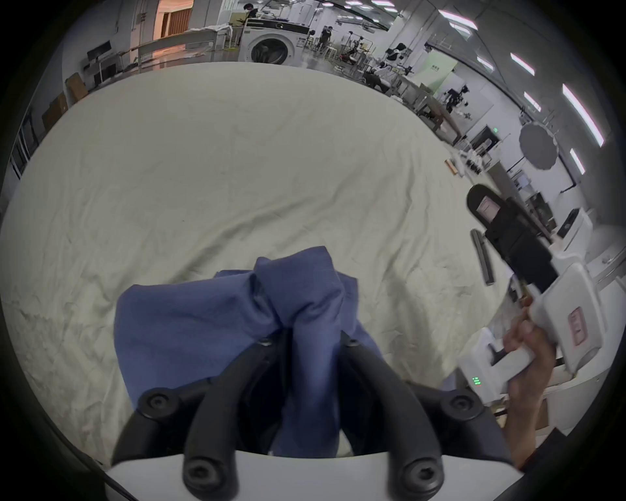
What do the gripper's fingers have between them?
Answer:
A piece of blue fabric.
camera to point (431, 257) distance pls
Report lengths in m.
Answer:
0.288 m
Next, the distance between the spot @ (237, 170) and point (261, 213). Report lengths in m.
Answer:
0.076 m
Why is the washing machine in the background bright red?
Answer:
The machine with the round door in the background is white, not red.
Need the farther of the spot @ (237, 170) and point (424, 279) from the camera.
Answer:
point (424, 279)
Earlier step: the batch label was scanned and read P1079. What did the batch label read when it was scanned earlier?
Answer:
P1079
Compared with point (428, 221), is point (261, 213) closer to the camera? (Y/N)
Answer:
Y
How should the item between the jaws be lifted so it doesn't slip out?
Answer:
Grip a thick fold and lift slowly.
